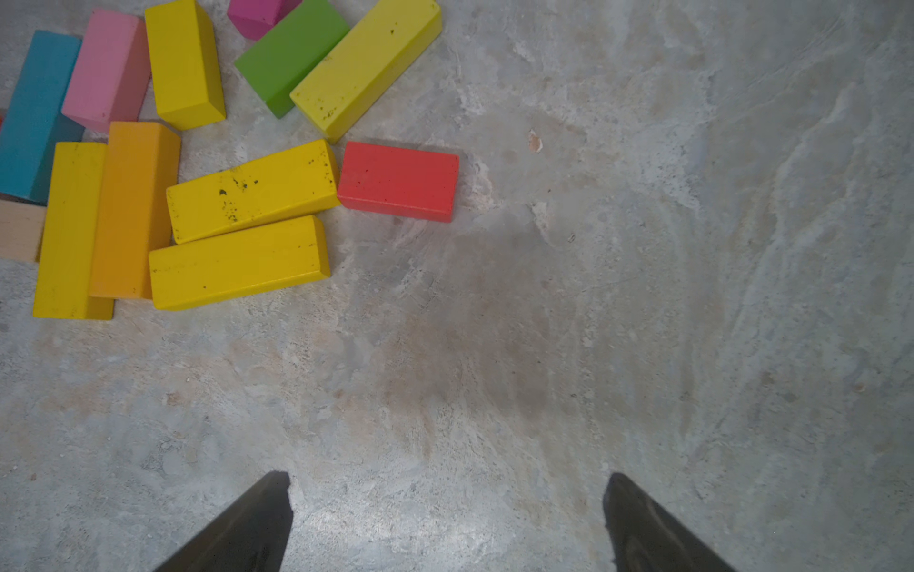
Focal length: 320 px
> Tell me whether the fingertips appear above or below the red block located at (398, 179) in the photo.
Below.
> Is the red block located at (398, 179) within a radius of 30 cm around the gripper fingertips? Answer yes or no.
Yes.
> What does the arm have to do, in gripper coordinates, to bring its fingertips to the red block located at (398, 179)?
2.5 cm to the left; 6.6 cm up; 11.3 cm forward.
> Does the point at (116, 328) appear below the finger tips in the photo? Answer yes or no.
No.
